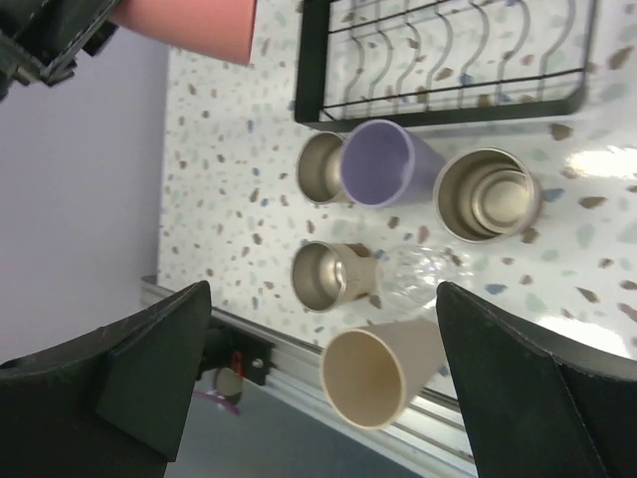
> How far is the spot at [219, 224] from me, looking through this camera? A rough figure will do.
Approximately 66 cm.
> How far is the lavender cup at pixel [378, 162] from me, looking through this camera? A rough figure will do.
Approximately 40 cm.
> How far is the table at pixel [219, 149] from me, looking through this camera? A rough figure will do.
Approximately 66 cm.
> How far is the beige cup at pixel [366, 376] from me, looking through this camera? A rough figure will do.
Approximately 39 cm.
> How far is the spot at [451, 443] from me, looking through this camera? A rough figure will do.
Approximately 42 cm.
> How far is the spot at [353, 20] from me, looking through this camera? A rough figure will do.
Approximately 48 cm.
